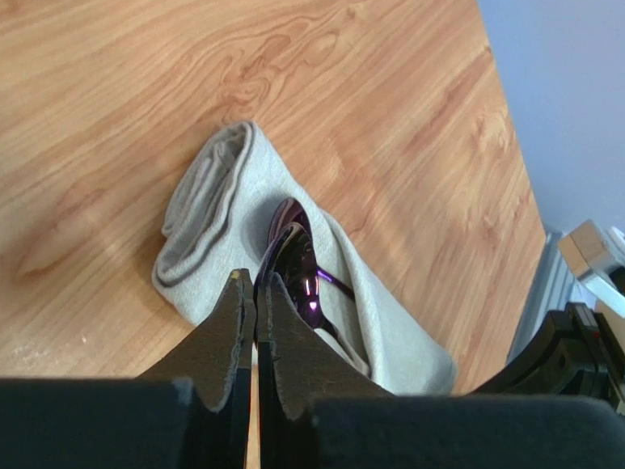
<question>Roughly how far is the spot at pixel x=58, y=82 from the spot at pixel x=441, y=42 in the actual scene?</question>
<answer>0.382 metres.</answer>
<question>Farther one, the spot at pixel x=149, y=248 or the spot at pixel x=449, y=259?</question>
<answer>The spot at pixel x=449, y=259.</answer>
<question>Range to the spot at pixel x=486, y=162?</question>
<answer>0.550 metres.</answer>
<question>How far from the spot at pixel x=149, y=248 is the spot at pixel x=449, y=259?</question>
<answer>0.306 metres.</answer>
